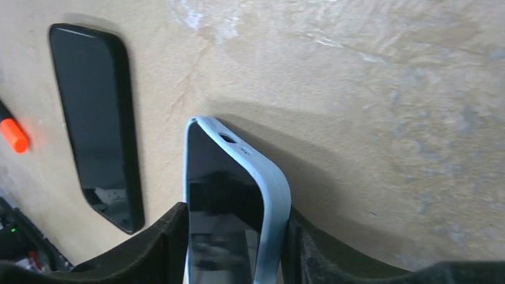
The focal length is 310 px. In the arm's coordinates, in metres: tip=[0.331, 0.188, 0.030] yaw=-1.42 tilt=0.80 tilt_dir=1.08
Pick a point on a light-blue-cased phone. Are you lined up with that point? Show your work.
Light-blue-cased phone: at (238, 198)
Going straight down, the gripper lands at: (233, 207)
Offset right in the picture ≈ 0.009 m
Offset up in the picture ≈ 0.012 m
Picture right, in the arm's axes = (cos(yaw), sin(yaw)) = (cos(-1.42), sin(-1.42)) = (0.150, -0.989)
Picture up, in the arm's axes = (-sin(yaw), cos(yaw)) = (0.989, 0.150)
Move = offset right × picture right + offset up × picture up = 0.009 × (0.150, -0.989) + 0.012 × (0.989, 0.150) = (0.013, -0.007) m
Target = tip + move = (0.331, 0.188) + (0.013, -0.007) = (0.344, 0.181) m
Distance to move = √(0.013² + (-0.007)²) = 0.015 m
Lined up (within 0.02 m)? 0.015 < 0.02, so yes
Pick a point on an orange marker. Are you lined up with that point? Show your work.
Orange marker: at (17, 139)
Going straight down, the gripper lands at: (233, 207)
Offset right in the picture ≈ -0.309 m
Offset up in the picture ≈ -0.033 m, after correcting for the viewing angle (in raw pixels, the point is above the landing spot)
Picture right, in the arm's axes = (cos(yaw), sin(yaw)) = (cos(-1.42), sin(-1.42)) = (0.150, -0.989)
Picture up, in the arm's axes = (-sin(yaw), cos(yaw)) = (0.989, 0.150)
Move = offset right × picture right + offset up × picture up = -0.309 × (0.150, -0.989) + (-0.033) × (0.989, 0.150) = (-0.079, 0.301) m
Target = tip + move = (0.331, 0.188) + (-0.079, 0.301) = (0.252, 0.489) m
Distance to move = √((-0.079)² + 0.301²) = 0.311 m
Lined up (within 0.02 m)? 0.311 ≥ 0.02, so no
